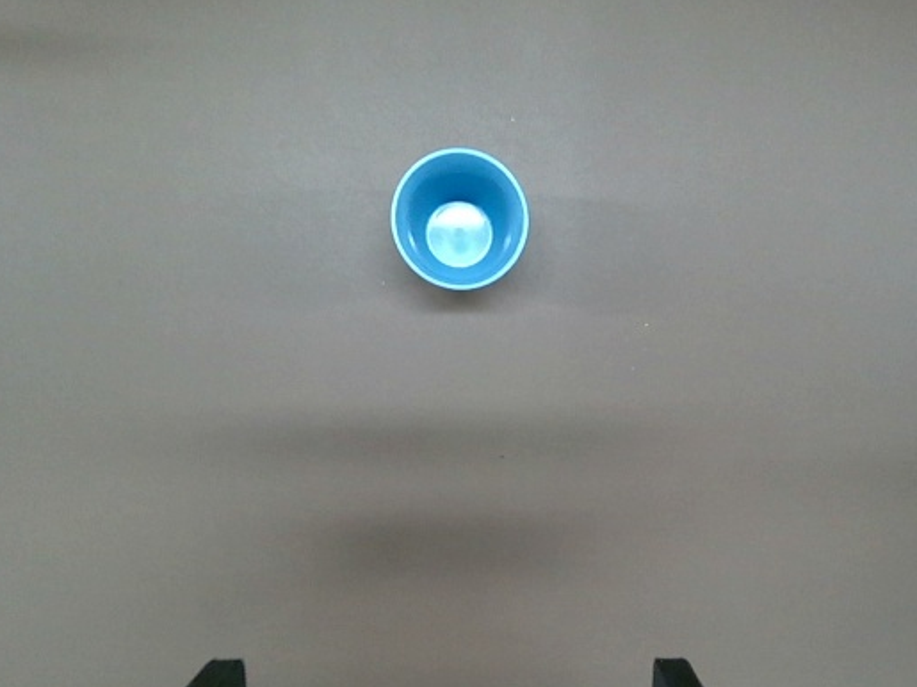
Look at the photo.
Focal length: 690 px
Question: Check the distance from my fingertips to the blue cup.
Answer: 39.4 centimeters.

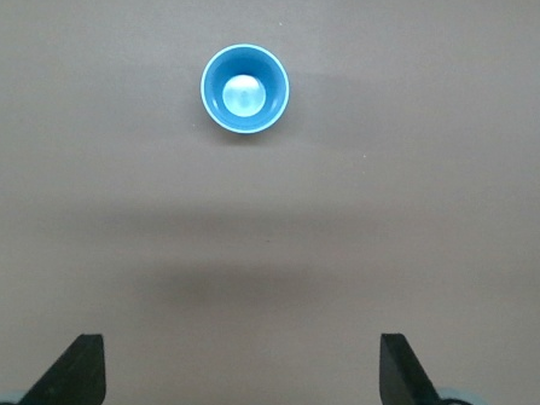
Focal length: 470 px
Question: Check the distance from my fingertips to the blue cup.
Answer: 39.2 centimeters.

